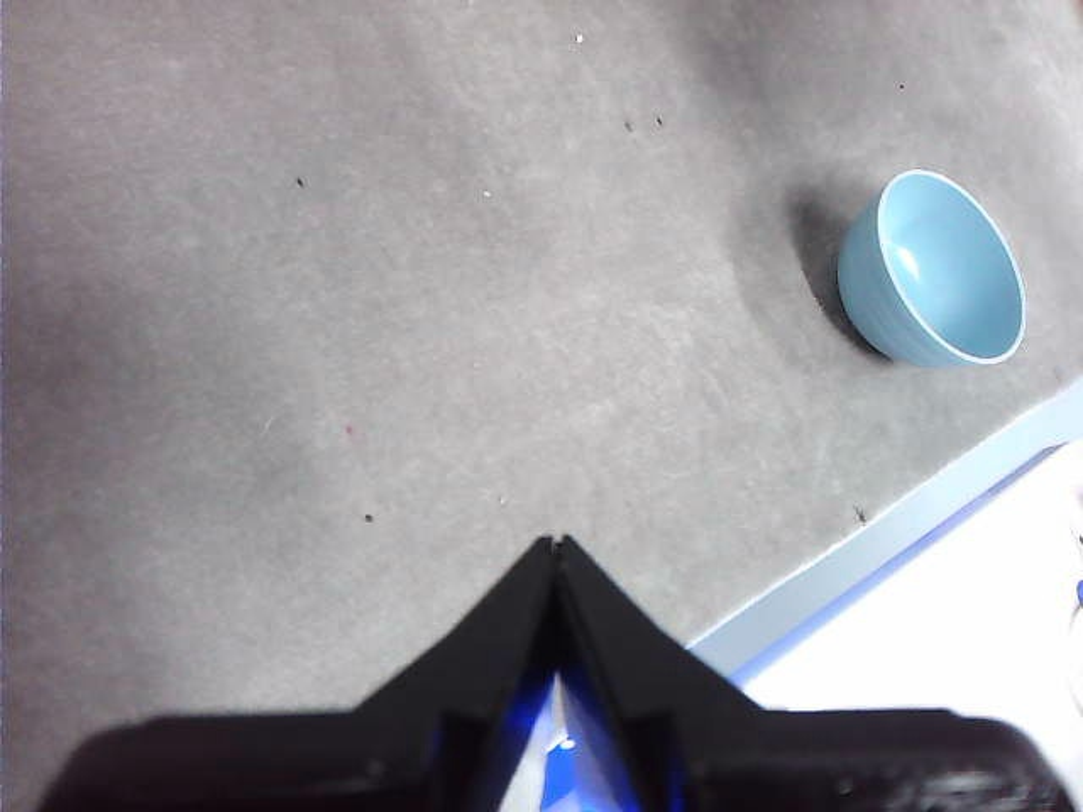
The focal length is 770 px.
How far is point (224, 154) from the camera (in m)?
0.318
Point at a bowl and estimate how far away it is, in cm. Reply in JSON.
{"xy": [931, 283], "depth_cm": 49.1}
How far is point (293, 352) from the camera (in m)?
0.307
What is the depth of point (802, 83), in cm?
51.7
